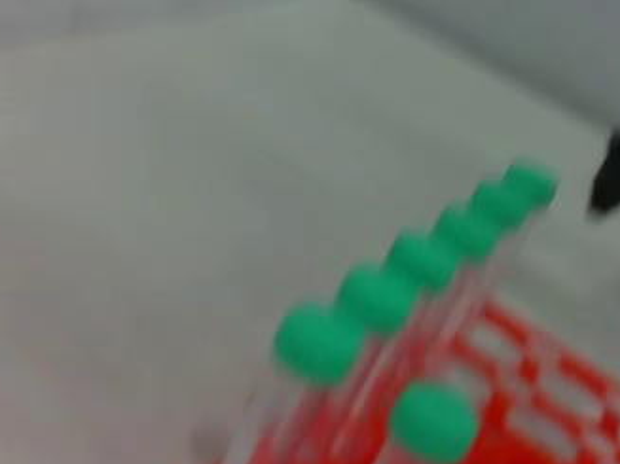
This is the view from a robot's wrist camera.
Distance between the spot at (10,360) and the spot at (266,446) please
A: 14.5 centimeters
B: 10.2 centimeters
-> A: 14.5 centimeters
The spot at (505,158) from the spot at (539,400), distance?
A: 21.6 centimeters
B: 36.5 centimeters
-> B: 36.5 centimeters
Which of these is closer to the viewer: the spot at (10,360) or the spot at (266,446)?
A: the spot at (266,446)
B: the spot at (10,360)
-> A: the spot at (266,446)
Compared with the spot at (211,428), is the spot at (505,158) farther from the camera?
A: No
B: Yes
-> B: Yes
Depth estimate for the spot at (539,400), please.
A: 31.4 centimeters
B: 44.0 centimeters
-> B: 44.0 centimeters
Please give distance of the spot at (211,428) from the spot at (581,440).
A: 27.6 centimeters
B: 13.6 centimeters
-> B: 13.6 centimeters
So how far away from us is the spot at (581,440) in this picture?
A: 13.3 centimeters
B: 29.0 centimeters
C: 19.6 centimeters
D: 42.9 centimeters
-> D: 42.9 centimeters
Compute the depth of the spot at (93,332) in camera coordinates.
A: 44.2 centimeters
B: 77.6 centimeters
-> A: 44.2 centimeters
